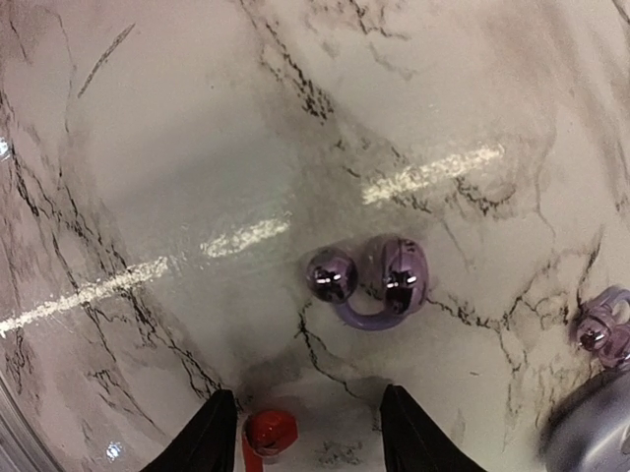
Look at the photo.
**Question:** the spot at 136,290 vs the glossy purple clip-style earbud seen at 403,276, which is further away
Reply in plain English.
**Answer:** Farther: the spot at 136,290

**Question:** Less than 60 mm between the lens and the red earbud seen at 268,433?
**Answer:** No

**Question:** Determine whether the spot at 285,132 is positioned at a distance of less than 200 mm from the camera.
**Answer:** Yes

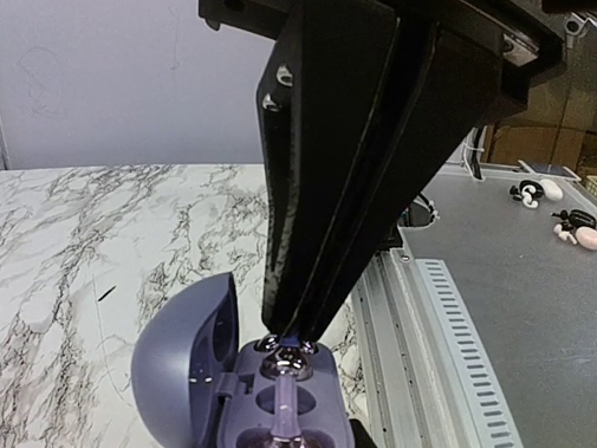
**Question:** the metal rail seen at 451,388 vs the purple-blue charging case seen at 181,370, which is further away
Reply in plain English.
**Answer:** Farther: the metal rail

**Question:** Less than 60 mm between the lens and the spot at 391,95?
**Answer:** No

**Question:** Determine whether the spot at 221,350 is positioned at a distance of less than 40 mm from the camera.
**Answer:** No

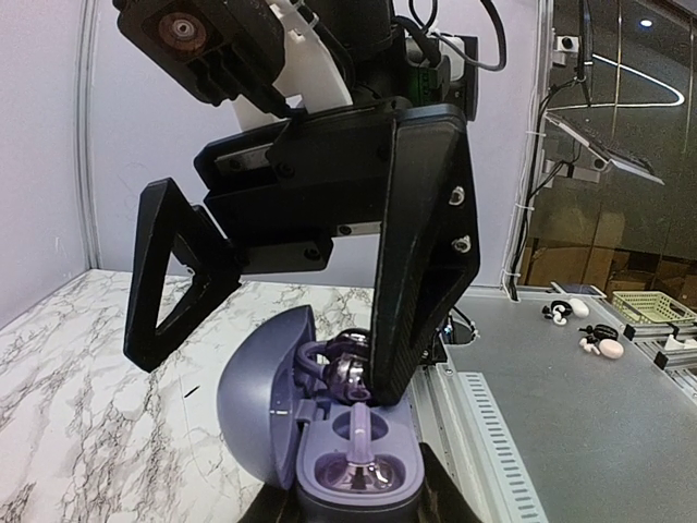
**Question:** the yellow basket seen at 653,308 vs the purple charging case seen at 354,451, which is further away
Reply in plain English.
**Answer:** Farther: the yellow basket

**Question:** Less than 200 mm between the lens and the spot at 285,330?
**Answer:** Yes

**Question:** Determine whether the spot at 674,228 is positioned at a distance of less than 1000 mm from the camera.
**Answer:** No

